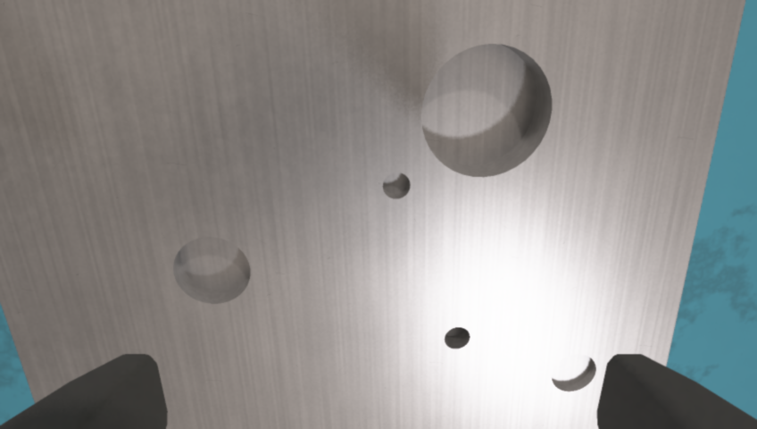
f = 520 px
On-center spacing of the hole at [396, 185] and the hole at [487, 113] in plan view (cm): 2.9cm
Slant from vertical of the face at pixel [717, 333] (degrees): 90°
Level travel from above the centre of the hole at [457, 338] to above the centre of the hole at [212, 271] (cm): 7.3cm
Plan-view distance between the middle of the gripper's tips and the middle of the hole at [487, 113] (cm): 4.9cm
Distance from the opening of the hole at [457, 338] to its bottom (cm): 0.7cm
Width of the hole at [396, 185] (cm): 0.7cm
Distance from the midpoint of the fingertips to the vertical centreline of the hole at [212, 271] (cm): 4.1cm
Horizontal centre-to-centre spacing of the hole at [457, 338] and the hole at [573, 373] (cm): 4.1cm
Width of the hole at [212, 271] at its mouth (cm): 2.0cm
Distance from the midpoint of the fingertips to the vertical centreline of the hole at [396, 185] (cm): 2.1cm
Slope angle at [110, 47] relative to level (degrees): 0°
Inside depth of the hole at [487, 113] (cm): 1.1cm
